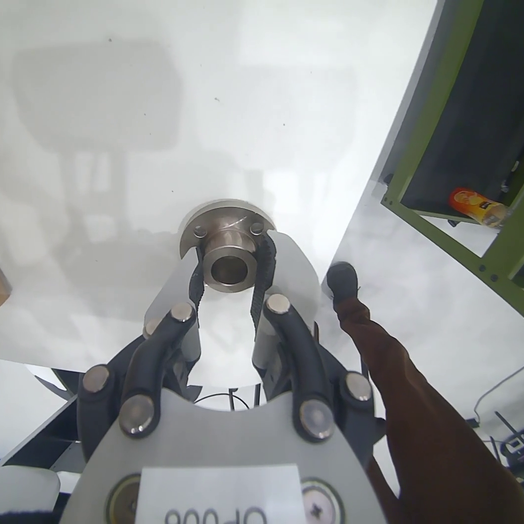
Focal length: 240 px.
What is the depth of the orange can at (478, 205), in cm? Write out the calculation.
Physical size ≈ 6.8 cm
Edges: (472, 219), (483, 195)
Size in the image = √((483 - 472)² + (219 - 195)²) = 26 px
Depth = focal length · physical size / size in the image = 240 · 6.8 / 26 = 62.8 cm
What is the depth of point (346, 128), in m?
0.104
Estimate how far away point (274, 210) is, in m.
0.127
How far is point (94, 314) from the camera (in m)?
0.179
